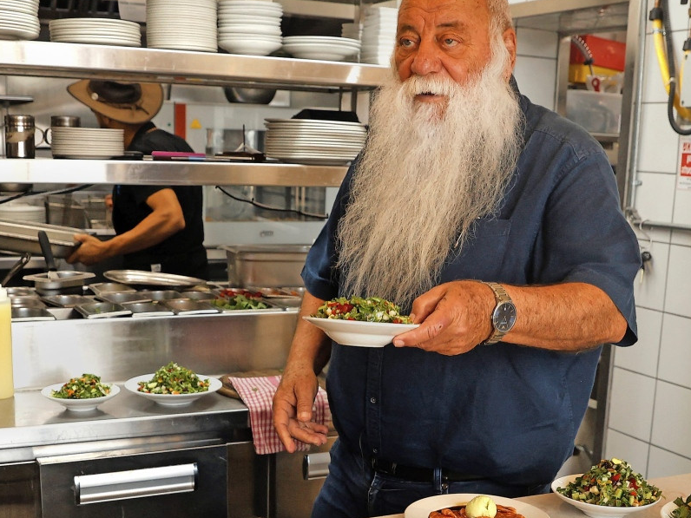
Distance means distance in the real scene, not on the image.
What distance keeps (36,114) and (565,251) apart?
418cm

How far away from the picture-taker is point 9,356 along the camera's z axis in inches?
107

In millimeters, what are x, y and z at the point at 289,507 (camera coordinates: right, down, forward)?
(-184, 815, 2831)

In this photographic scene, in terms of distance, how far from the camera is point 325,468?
2.88 meters

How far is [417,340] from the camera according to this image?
160 centimetres

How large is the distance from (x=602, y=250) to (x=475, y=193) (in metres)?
0.36

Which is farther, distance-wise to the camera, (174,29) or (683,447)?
(683,447)

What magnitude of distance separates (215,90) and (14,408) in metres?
2.88

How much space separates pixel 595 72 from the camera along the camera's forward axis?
19.2 ft

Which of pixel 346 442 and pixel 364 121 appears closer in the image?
pixel 346 442

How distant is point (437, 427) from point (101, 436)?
1116 mm

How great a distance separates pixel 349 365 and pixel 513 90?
0.80 m

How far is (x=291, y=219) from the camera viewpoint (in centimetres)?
555

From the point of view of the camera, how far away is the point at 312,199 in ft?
18.0

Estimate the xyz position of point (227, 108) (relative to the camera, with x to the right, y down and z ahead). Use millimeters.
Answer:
(-707, -902, 5145)

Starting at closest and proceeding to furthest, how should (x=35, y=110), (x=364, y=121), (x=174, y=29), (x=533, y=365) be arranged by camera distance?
1. (x=533, y=365)
2. (x=174, y=29)
3. (x=364, y=121)
4. (x=35, y=110)

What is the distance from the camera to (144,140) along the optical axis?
12.9ft

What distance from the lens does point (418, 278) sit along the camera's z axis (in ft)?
6.96

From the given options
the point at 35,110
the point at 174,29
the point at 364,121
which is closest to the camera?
the point at 174,29

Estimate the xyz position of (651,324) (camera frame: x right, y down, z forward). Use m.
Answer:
(1.38, 0.30, 4.06)

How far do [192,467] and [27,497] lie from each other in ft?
1.62

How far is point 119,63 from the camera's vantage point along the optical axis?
9.43ft

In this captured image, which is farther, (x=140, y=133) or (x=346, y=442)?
(x=140, y=133)
